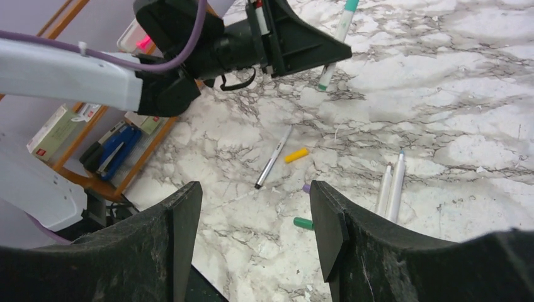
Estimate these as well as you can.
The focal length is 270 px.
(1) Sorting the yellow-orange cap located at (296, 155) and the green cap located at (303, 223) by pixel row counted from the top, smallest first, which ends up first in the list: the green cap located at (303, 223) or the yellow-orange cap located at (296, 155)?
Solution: The yellow-orange cap
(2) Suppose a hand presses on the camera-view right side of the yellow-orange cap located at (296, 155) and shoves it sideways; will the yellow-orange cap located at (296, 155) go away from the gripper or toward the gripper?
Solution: Toward the gripper
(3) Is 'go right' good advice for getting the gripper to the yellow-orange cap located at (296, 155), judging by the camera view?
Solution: Yes
